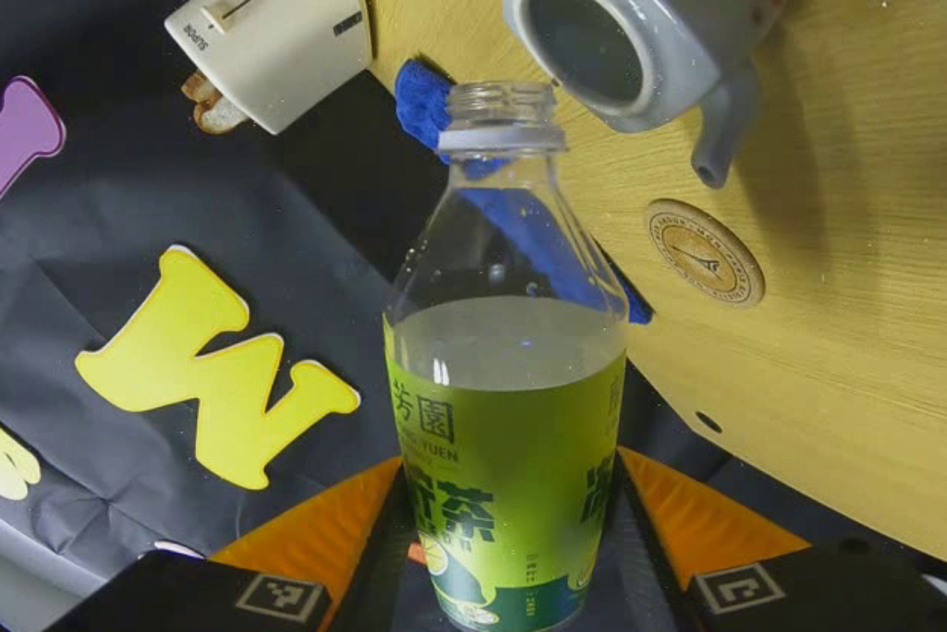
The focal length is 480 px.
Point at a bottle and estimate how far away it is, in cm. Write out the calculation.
Position in the image: (506, 306)
Edge pixels: (387, 354), (622, 368)
Size in pixels = sqrt((622 - 387)**2 + (368 - 354)**2) = 235 px
Real size ~ 4.9 cm
Distance = focal length * real size / size in pixels = 480 * 4.9 / 235 = 10.0 cm
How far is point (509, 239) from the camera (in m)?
0.095
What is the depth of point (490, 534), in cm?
9.7
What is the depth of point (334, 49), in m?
0.395
